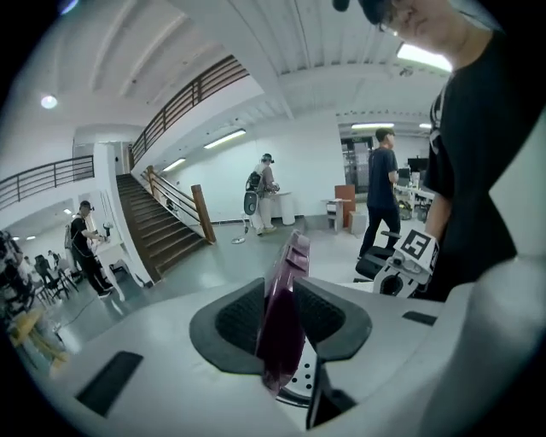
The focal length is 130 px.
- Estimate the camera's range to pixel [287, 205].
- 110.0 in
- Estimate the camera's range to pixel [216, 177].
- 140.1 in
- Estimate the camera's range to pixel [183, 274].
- 64.2 in
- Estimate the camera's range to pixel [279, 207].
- 123.6 in
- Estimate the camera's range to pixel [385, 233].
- 42.5 in
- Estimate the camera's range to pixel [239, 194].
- 138.6 in
